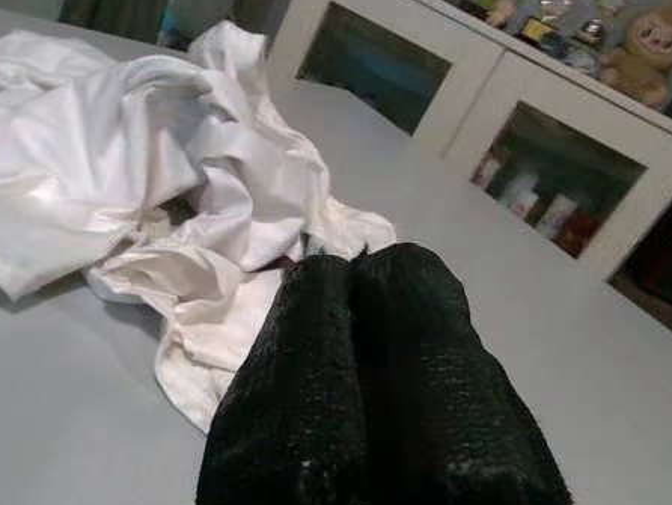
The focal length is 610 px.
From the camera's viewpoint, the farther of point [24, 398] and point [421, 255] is point [24, 398].
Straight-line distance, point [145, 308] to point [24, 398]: 8.5 cm.
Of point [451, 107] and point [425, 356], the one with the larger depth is point [451, 107].
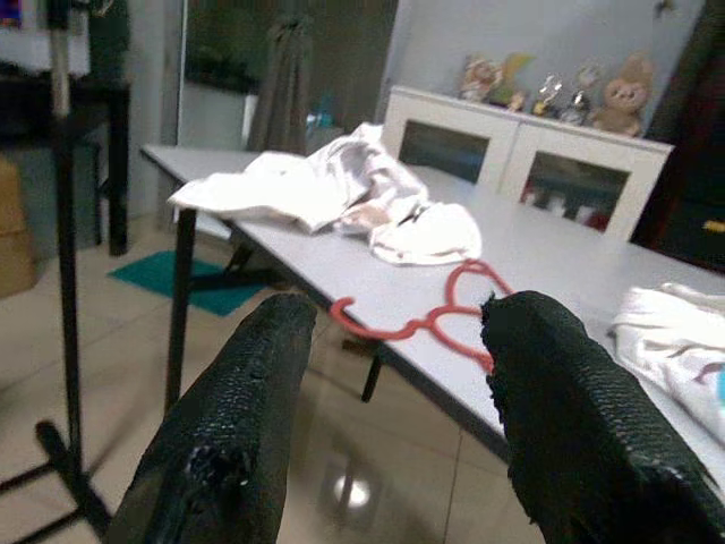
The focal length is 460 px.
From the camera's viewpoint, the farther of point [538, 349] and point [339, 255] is point [339, 255].
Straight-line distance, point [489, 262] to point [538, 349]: 52.5 cm.
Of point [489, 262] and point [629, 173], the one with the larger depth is point [629, 173].
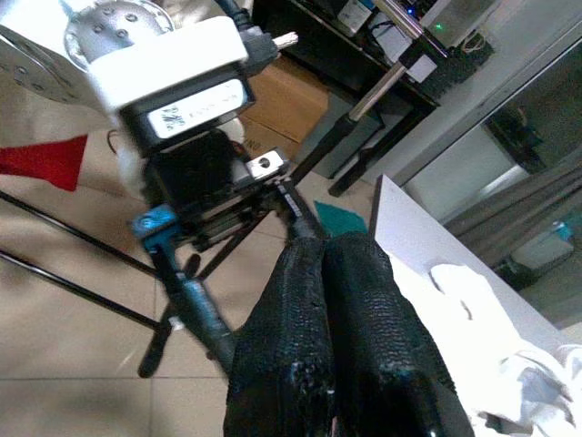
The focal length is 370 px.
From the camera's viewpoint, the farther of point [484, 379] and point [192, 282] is point [484, 379].
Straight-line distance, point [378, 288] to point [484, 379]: 40.3 cm.
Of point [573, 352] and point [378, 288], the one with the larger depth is point [573, 352].
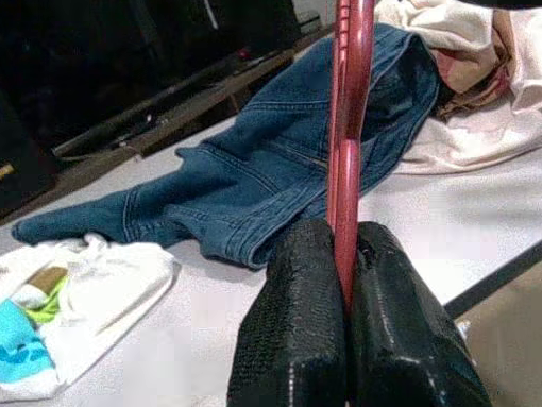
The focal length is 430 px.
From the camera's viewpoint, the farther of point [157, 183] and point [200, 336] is point [157, 183].
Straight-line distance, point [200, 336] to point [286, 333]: 28.9 cm.
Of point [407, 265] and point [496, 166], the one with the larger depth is point [496, 166].
